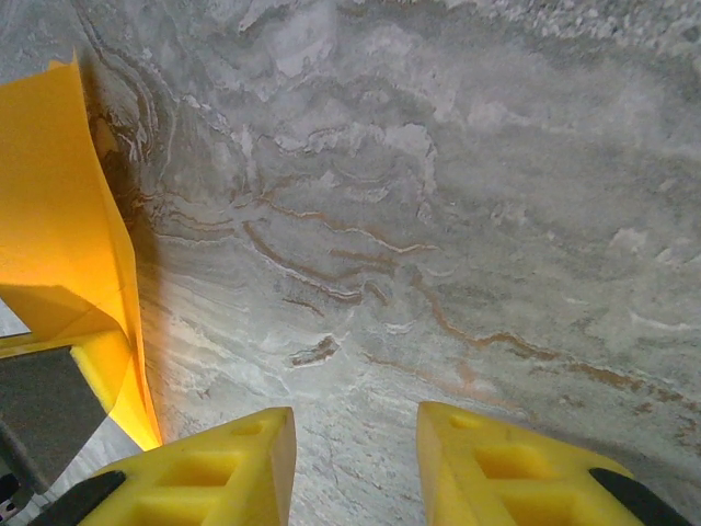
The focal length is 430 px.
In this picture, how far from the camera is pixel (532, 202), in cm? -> 8.7 cm
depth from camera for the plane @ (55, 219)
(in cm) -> 19.2 cm
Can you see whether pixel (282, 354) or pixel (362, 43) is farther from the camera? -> pixel (282, 354)
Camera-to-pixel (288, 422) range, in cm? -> 8.6 cm
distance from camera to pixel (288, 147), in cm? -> 12.7 cm
